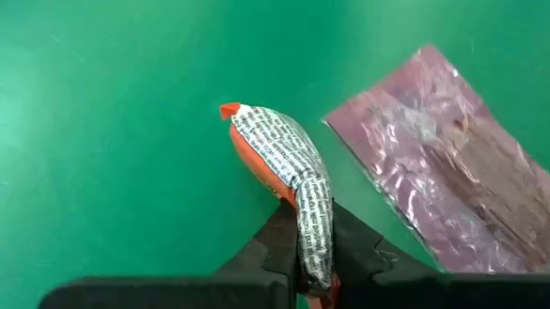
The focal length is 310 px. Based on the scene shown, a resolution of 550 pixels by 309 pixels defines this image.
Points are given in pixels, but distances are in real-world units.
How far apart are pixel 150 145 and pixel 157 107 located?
19mm

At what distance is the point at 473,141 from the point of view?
132 mm

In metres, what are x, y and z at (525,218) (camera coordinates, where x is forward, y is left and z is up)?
(0.120, -0.102, -0.026)

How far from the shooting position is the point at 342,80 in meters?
0.146

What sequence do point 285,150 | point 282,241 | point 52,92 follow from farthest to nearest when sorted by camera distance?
point 52,92, point 285,150, point 282,241

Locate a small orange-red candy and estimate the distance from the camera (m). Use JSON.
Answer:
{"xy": [278, 147], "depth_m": 0.101}

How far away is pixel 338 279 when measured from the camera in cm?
8.2

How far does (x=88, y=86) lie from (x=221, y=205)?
0.091 m

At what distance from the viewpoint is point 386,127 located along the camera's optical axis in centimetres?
13.6

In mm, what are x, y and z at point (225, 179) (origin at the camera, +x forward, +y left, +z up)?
(133, 22, -11)

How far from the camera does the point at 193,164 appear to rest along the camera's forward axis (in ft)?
0.445

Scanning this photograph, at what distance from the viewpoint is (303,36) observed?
155 millimetres

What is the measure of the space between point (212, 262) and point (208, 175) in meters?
0.037

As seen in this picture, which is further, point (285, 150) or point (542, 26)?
point (542, 26)

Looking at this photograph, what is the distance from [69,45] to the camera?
159mm

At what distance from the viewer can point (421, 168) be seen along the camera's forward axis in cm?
12.9

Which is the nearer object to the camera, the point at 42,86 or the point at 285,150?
the point at 285,150

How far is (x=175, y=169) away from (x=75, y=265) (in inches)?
2.17
